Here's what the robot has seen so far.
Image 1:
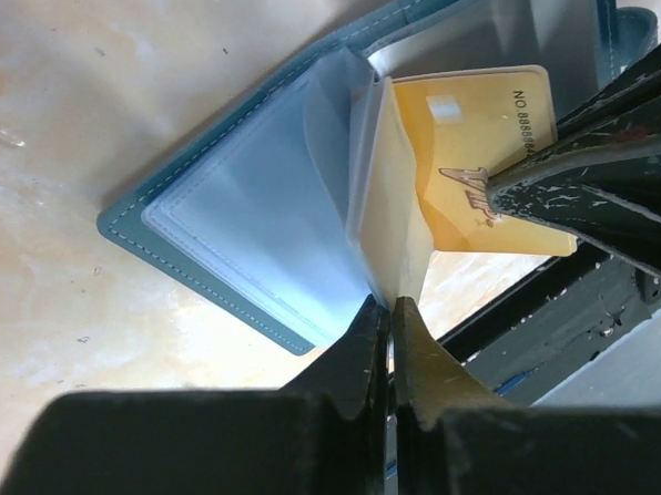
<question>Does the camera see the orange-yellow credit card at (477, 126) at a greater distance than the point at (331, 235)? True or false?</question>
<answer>false</answer>
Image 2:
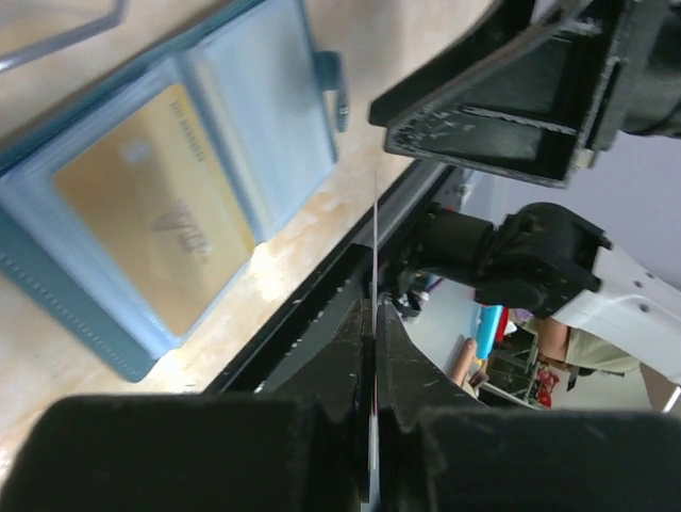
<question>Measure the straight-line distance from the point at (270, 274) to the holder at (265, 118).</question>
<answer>9.1 centimetres</answer>
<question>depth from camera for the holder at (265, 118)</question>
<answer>20.1 centimetres</answer>
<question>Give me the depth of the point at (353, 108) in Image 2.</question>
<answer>28.0 centimetres</answer>
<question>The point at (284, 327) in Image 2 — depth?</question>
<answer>29.9 centimetres</answer>
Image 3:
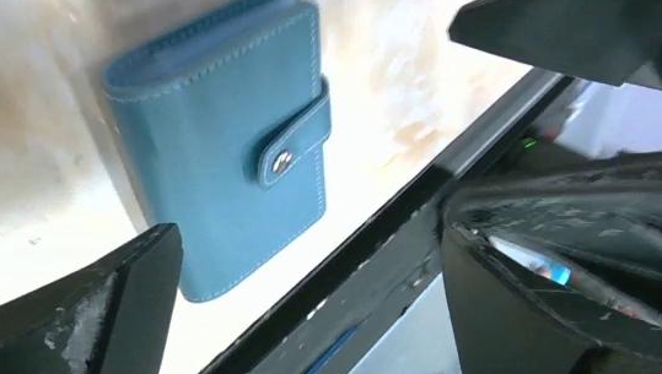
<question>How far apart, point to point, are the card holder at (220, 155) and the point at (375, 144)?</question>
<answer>12.8 centimetres</answer>
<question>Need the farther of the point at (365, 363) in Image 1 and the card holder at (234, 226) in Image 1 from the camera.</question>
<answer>the card holder at (234, 226) in Image 1</answer>
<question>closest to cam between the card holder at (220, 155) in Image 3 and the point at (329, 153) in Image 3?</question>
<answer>the card holder at (220, 155) in Image 3</answer>
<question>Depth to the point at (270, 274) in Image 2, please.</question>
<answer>26.1 centimetres</answer>
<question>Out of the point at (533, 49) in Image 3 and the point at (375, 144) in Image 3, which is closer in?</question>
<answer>the point at (533, 49) in Image 3</answer>
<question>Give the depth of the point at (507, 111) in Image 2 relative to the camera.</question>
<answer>18.9 centimetres</answer>
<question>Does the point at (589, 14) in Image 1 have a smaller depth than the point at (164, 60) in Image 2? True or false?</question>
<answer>true</answer>
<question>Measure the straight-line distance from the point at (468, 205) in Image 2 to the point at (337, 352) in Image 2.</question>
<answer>48.9 centimetres</answer>
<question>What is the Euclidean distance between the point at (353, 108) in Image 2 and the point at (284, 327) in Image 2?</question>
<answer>14.4 centimetres</answer>
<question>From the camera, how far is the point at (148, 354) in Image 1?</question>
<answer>17.9 centimetres</answer>
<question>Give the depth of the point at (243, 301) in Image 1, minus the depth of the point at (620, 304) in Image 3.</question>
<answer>3.9 centimetres</answer>
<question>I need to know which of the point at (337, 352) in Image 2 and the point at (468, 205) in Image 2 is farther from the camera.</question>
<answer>the point at (468, 205) in Image 2</answer>
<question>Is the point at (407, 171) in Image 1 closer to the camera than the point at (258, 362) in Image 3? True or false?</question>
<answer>true</answer>
